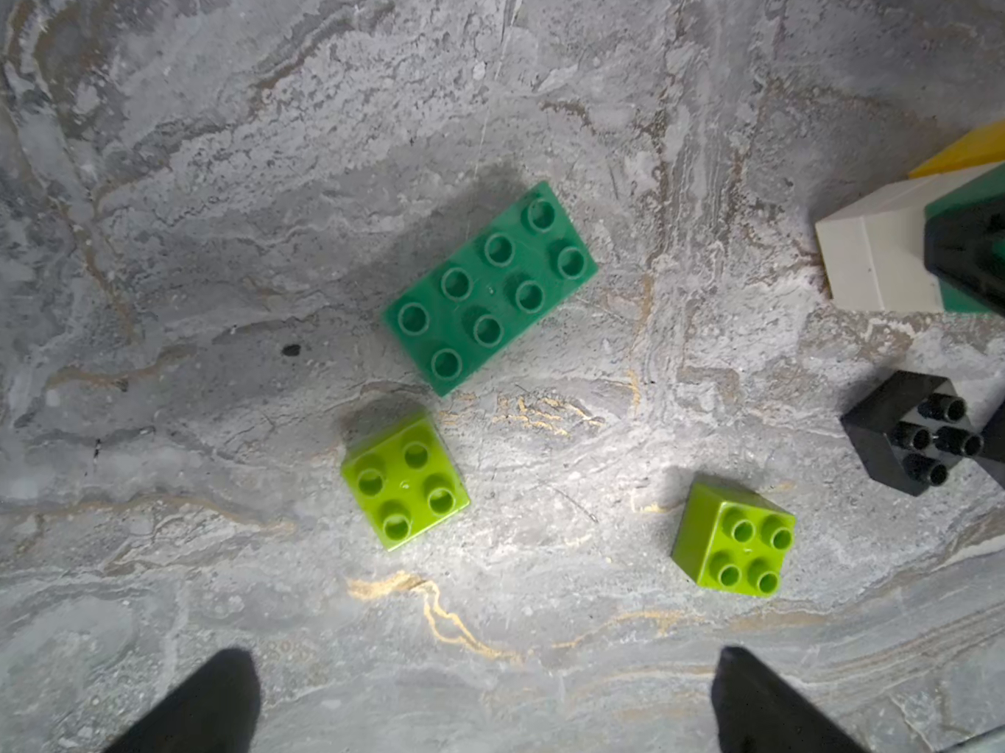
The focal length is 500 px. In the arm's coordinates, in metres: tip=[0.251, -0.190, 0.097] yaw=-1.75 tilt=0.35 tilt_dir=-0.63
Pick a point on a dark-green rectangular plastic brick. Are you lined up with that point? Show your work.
Dark-green rectangular plastic brick: at (508, 277)
Spot straight below the gripper: (450, 515)
Gap right in the image ≈ 0.017 m
Gap up in the image ≈ 0.076 m
Image right, in the arm's axes = (cos(yaw), sin(yaw)) = (cos(-1.75), sin(-1.75)) = (-0.178, -0.984)
Image up, in the arm's axes = (-sin(yaw), cos(yaw)) = (0.984, -0.178)
Move = gap right × image right + gap up × image up = 0.017 × (-0.178, -0.984) + 0.076 × (0.984, -0.178) = (0.072, -0.030) m
New position = tip + move = (0.251, -0.190) + (0.072, -0.030) = (0.323, -0.220) m
Length of the move = √(0.072² + (-0.030)²) = 0.078 m
Lined up (within 0.02 m)? 0.078 ≥ 0.02, so no
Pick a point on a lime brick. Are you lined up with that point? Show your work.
Lime brick: at (734, 531)
Spot straight below the gripper: (450, 515)
Gap right in the image ≈ 0.099 m
Gap up in the image ≈ -0.006 m
Image right, in the arm's axes = (cos(yaw), sin(yaw)) = (cos(-1.75), sin(-1.75)) = (-0.178, -0.984)
Image up, in the arm's axes = (-sin(yaw), cos(yaw)) = (0.984, -0.178)
Move = gap right × image right + gap up × image up = 0.099 × (-0.178, -0.984) + (-0.006) × (0.984, -0.178) = (-0.024, -0.096) m
New position = tip + move = (0.251, -0.190) + (-0.024, -0.096) = (0.227, -0.286) m
Length of the move = √((-0.024)² + (-0.096)²) = 0.099 m
Lined up (within 0.02 m)? 0.099 ≥ 0.02, so no
